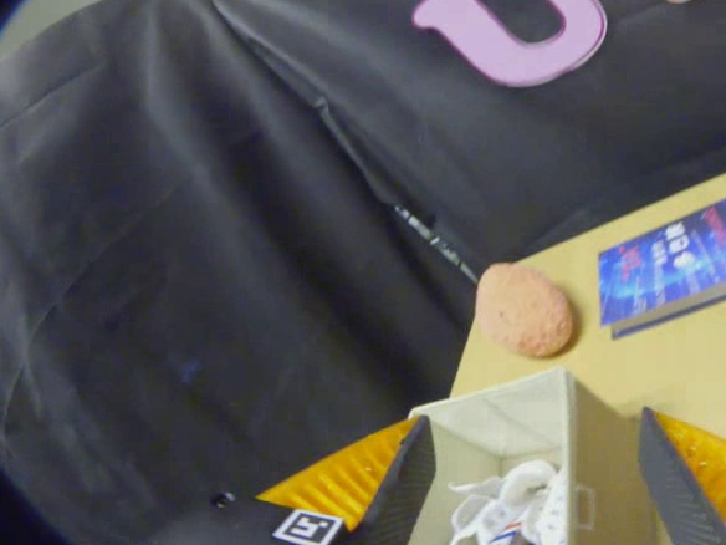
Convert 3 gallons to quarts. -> 12 quarts
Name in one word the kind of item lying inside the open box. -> Shoe
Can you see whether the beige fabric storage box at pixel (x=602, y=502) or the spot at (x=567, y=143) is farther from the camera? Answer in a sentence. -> Between the beige fabric storage box at pixel (x=602, y=502) and the spot at (x=567, y=143), the more distant from the lens is the spot at (x=567, y=143).
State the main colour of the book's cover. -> Blue
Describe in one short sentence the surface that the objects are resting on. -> The objects are on a light yellowish-tan tabletop.
